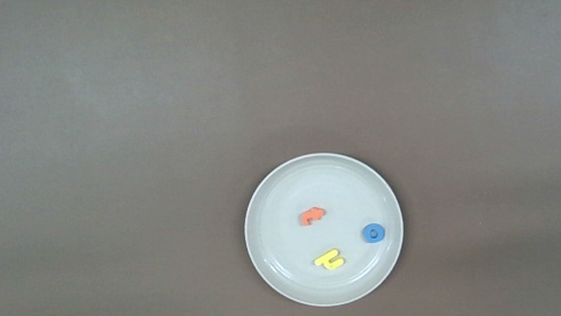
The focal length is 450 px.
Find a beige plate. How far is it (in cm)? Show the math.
Position in the image: (283, 258)
Opposite edges: (244, 229), (403, 229)
Span in pixels = 403 - 244 = 159 px
Physical span ≈ 19.9 cm
Depth = focal length * physical span / span in pixels = 450 * 19.9 / 159 = 56.3 cm
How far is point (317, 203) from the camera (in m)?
0.575
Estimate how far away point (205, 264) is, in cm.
59.4
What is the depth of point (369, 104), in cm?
55.5
